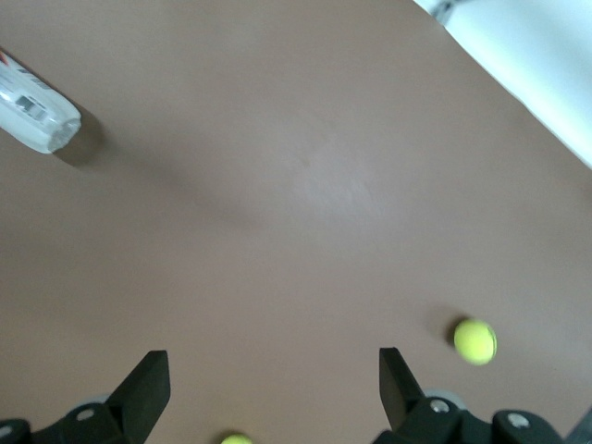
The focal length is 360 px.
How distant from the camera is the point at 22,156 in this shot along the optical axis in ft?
1.596

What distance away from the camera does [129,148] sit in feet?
1.648

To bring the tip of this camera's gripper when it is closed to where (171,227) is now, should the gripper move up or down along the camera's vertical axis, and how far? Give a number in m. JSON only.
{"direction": "up", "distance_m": 0.054}

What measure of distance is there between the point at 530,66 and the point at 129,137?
60.8cm

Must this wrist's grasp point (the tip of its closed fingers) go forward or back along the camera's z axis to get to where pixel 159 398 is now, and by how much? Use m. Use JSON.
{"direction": "back", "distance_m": 0.025}

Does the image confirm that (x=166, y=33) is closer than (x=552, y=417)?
Yes

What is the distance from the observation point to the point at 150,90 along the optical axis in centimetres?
49.1

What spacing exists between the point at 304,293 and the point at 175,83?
36.9 cm

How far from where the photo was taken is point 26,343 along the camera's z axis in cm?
53.7

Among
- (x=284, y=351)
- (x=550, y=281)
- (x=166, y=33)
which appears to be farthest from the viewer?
(x=550, y=281)

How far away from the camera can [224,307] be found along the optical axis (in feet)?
1.872

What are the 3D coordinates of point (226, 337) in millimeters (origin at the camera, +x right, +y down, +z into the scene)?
(-117, 185, 581)

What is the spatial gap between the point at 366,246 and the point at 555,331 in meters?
0.420

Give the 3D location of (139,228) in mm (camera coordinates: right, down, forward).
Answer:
(-235, 8, 527)

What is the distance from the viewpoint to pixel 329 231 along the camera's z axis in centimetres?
56.9

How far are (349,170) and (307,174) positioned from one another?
0.214ft

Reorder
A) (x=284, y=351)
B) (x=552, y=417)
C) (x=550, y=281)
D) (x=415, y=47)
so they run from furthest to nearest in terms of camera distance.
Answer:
(x=552, y=417), (x=550, y=281), (x=284, y=351), (x=415, y=47)

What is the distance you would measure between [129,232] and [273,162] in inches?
9.29

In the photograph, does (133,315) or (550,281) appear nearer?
(133,315)

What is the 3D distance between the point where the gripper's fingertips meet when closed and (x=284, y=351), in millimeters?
464

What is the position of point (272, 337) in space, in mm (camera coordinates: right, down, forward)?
(-43, 188, 592)

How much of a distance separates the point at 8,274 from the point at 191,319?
267 millimetres

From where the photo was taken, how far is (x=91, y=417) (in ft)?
0.331

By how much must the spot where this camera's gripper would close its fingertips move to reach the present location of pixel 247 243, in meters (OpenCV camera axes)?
(-0.068, -0.028, 0.390)

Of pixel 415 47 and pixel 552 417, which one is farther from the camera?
pixel 552 417

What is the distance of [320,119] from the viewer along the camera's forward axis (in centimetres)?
53.0

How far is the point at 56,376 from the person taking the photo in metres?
0.555
